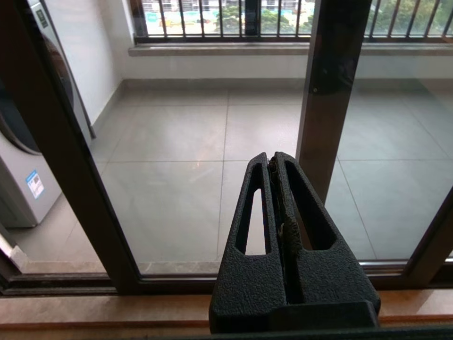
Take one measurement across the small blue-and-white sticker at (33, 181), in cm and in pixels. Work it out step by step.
Actual size ≈ 9.2 cm
Opposite edges: (30, 173), (40, 194)
Apparent size = √((40 - 30)² + (194 - 173)²) = 23 px
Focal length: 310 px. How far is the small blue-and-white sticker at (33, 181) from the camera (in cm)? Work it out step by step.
Depth = focal length · actual size / apparent size = 310 · 9.2 / 23 = 124.0 cm
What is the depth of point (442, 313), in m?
1.01
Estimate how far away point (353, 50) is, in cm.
51.3
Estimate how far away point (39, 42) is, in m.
0.49
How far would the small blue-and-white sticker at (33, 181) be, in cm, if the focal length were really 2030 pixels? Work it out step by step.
Depth = focal length · actual size / apparent size = 2030 · 9.2 / 23 = 812.0 cm
